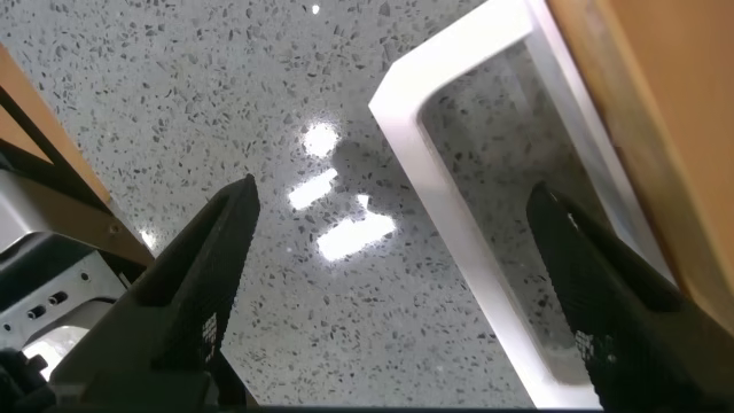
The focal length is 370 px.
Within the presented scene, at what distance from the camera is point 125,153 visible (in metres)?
0.19

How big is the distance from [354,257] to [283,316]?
5.5cm

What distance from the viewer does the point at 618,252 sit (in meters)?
0.09

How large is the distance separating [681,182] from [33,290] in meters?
0.39

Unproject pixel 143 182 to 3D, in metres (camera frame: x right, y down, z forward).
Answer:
(-0.116, -0.015, 0.194)

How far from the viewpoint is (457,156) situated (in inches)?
6.18

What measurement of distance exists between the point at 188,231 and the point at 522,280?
0.452ft

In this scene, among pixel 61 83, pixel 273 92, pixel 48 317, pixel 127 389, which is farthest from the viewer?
pixel 48 317

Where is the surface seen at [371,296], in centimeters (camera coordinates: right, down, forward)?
(0.3, 4.2, 18.5)

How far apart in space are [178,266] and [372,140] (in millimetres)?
99

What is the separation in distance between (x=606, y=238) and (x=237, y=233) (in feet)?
0.33

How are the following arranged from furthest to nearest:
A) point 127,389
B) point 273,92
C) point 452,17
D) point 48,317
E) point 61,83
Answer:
1. point 48,317
2. point 61,83
3. point 273,92
4. point 452,17
5. point 127,389

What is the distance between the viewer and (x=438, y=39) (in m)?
0.11

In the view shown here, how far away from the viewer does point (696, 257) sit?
9.2 cm

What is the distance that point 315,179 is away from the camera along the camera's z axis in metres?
0.17

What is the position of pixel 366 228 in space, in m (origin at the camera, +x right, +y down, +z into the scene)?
(0.001, 0.009, 0.175)

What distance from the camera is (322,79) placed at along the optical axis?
16.0cm

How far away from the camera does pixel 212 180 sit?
185 mm

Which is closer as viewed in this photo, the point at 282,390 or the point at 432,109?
the point at 432,109

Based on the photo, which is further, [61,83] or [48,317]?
[48,317]

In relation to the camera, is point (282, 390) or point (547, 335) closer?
point (547, 335)

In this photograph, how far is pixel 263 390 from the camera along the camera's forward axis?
0.713 ft

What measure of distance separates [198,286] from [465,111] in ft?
0.39
